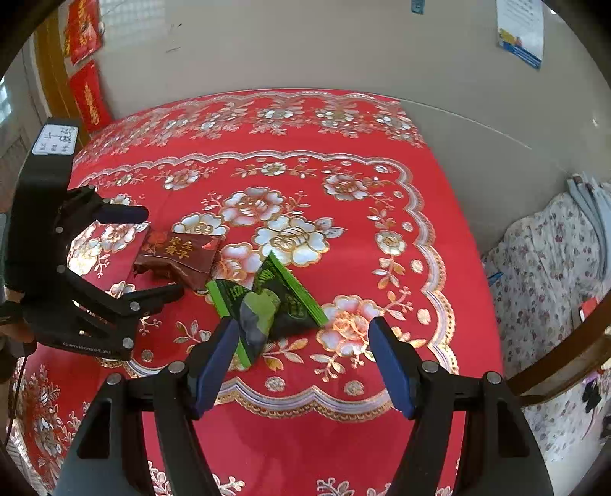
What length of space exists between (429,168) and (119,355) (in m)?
0.359

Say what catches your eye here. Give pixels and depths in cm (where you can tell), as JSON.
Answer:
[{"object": "paper sheet", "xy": [521, 30]}, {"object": "crumpled green packet", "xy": [267, 305], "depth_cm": 13.2}, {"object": "dark red packet", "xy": [179, 255], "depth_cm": 16.7}]

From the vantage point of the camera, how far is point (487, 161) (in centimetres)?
48.8

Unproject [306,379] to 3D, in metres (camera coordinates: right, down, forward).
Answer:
(0.002, 0.078, 0.136)

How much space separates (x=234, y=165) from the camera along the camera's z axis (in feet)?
0.841

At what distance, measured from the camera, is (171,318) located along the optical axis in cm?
15.6

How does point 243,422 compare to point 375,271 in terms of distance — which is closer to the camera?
point 243,422

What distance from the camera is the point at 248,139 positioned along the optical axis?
292 mm

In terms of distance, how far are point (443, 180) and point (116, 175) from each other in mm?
475

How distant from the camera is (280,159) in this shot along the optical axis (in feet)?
0.854

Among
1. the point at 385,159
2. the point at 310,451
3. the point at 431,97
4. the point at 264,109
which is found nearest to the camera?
the point at 310,451

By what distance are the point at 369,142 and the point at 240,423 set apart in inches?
13.24

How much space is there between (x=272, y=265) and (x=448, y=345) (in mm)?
142

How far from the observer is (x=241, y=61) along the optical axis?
37.5 cm

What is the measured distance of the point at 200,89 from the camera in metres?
0.426

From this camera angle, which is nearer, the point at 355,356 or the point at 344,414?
the point at 344,414

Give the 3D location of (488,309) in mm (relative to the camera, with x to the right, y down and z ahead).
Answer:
(162, 46, 154)

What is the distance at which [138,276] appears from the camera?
175mm
